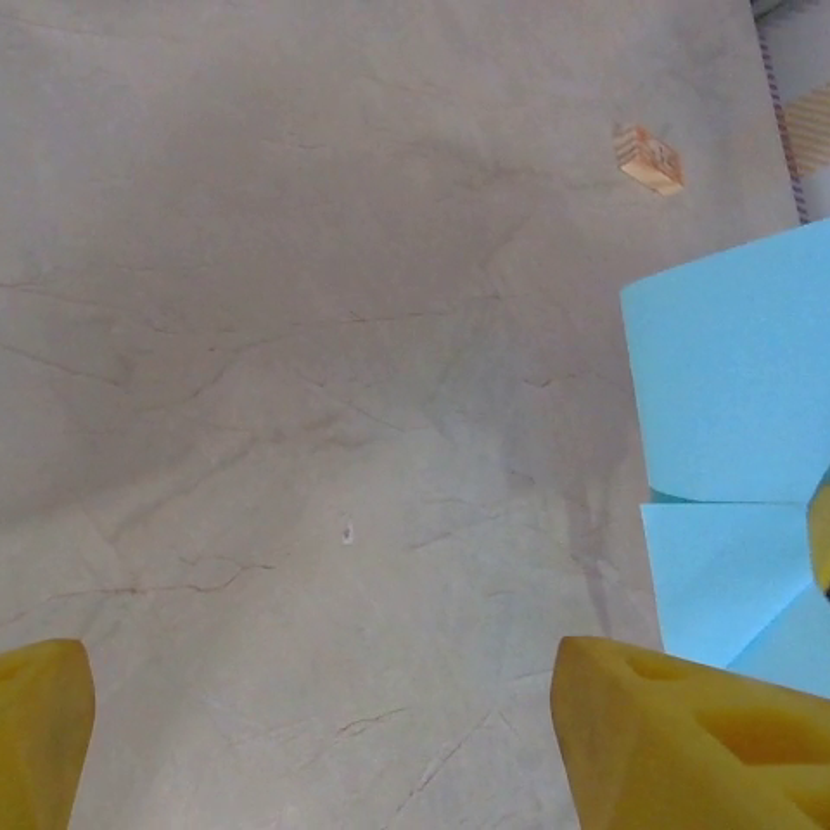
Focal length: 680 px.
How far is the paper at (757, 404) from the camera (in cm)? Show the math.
Actual size: about 10.0 cm
Opposite edges: (733, 249), (772, 500)
Apparent size = sqrt((772 - 733)^2 + (500 - 249)^2) = 254 px
Distance = focal length * actual size / apparent size = 680 * 10.0 / 254 = 26.8 cm
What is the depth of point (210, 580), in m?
0.231
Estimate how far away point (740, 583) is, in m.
0.271
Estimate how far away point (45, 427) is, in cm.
21.0
